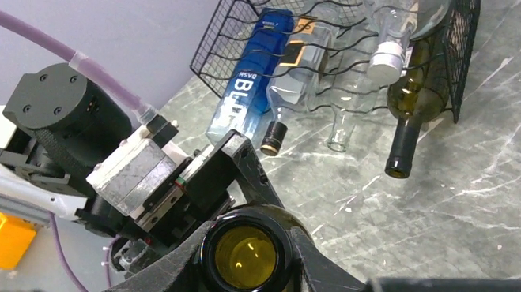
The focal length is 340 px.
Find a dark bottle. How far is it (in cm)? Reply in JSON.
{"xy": [246, 248], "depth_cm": 11.7}
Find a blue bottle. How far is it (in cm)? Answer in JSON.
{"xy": [243, 102], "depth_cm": 56.0}
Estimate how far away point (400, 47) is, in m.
0.341
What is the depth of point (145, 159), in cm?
19.5
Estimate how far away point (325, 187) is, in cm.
50.6
